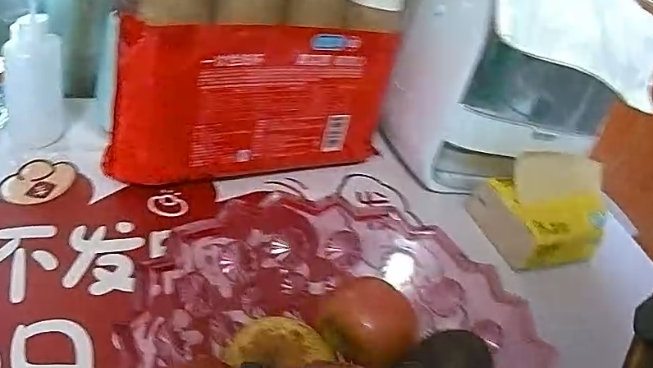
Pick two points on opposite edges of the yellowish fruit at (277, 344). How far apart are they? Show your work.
True size ≈ 5.7 cm
Edge pixels: (225, 348), (325, 341)
Size in pixels = √((325 - 225)² + (348 - 341)²) = 100 px
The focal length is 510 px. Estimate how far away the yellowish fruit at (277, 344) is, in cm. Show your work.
Distance from the camera = focal length × true size / size in pixels = 510 × 5.7 / 100 = 29.1 cm
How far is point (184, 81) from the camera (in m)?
0.378
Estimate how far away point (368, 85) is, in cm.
48.5
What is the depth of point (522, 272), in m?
0.493
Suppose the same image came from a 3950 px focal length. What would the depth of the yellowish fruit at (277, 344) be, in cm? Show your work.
Distance from the camera = focal length × true size / size in pixels = 3950 × 5.7 / 100 = 225.2 cm
